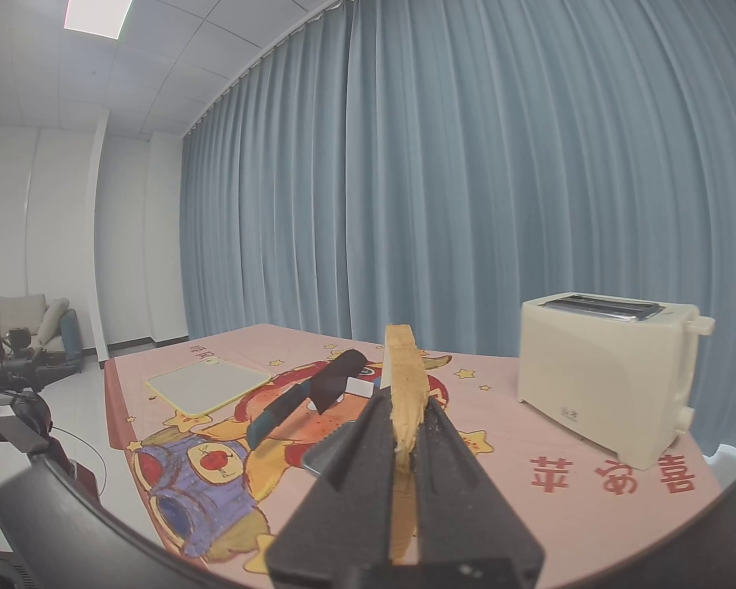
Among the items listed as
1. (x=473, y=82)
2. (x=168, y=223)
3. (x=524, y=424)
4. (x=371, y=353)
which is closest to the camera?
(x=524, y=424)

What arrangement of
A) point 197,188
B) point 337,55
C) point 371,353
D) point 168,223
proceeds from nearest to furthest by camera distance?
1. point 371,353
2. point 337,55
3. point 197,188
4. point 168,223

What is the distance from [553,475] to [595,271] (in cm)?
87.7

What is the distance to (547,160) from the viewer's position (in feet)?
2.473

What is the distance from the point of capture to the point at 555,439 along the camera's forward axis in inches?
9.94

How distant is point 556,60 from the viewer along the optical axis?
0.609 meters

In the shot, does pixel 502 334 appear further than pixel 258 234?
No

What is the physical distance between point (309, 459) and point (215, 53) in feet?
9.658

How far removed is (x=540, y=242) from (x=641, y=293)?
17.50 inches

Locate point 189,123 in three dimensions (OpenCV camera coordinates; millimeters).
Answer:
(-2483, -2155, 2704)

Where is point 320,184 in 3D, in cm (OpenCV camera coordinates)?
(-28.6, -62.5, 141.0)

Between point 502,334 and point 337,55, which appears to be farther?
point 337,55

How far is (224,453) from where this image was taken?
1.002 ft

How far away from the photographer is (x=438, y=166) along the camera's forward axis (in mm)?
1018

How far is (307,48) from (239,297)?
6.696 feet

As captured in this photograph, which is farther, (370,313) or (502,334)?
(370,313)

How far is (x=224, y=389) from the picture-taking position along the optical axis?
0.481 meters

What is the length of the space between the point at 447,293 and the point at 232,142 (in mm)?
2340

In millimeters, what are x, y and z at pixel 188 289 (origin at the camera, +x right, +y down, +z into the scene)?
(-2297, -11, 3044)

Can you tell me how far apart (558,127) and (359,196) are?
0.957 metres

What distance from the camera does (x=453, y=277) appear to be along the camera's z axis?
1.071m

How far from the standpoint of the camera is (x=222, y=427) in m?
0.363

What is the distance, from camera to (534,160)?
78.8 cm
